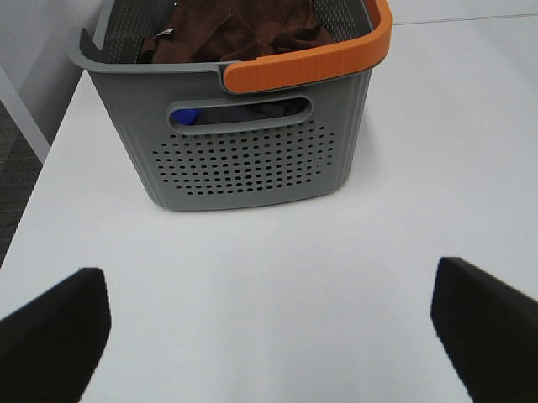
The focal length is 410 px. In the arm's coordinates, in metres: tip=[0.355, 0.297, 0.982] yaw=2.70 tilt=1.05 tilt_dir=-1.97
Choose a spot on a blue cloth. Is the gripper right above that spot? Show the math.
Blue cloth: at (187, 117)
Where the gripper would land: below the picture
Gap right in the picture ≈ -0.078 m
Gap up in the picture ≈ 0.230 m
Picture right, in the arm's axes = (cos(yaw), sin(yaw)) = (cos(2.70), sin(2.70)) = (-0.904, 0.427)
Picture up, in the arm's axes = (-sin(yaw), cos(yaw)) = (-0.427, -0.904)
Move = gap right × picture right + gap up × picture up = -0.078 × (-0.904, 0.427) + 0.230 × (-0.427, -0.904) = (-0.028, -0.241) m
Goal = tip + move = (0.355, 0.297) + (-0.028, -0.241) = (0.327, 0.056) m
Distance to move = √((-0.028)² + (-0.241)²) = 0.243 m
Lined up (within 0.02 m)? 0.243 ≥ 0.02, so no
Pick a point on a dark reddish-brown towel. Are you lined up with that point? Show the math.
Dark reddish-brown towel: at (239, 31)
Where the gripper would land: below the picture
Gap right in the picture ≈ -0.038 m
Gap up in the picture ≈ 0.394 m
Picture right, in the arm's axes = (cos(yaw), sin(yaw)) = (cos(2.70), sin(2.70)) = (-0.904, 0.427)
Picture up, in the arm's axes = (-sin(yaw), cos(yaw)) = (-0.427, -0.904)
Move = gap right × picture right + gap up × picture up = -0.038 × (-0.904, 0.427) + 0.394 × (-0.427, -0.904) = (-0.134, -0.372) m
Goal = tip + move = (0.355, 0.297) + (-0.134, -0.372) = (0.221, -0.075) m
Distance to move = √((-0.134)² + (-0.372)²) = 0.395 m
Lined up (within 0.02 m)? 0.395 ≥ 0.02, so no
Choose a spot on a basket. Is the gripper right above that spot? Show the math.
Basket: at (244, 159)
Where the gripper would land: below the picture
Gap right in the picture ≈ -0.029 m
Gap up in the picture ≈ 0.212 m
Picture right, in the arm's axes = (cos(yaw), sin(yaw)) = (cos(2.70), sin(2.70)) = (-0.904, 0.427)
Picture up, in the arm's axes = (-sin(yaw), cos(yaw)) = (-0.427, -0.904)
Move = gap right × picture right + gap up × picture up = -0.029 × (-0.904, 0.427) + 0.212 × (-0.427, -0.904) = (-0.064, -0.204) m
Goal = tip + move = (0.355, 0.297) + (-0.064, -0.204) = (0.291, 0.093) m
Distance to move = √((-0.064)² + (-0.204)²) = 0.214 m
Lined up (within 0.02 m)? 0.214 ≥ 0.02, so no
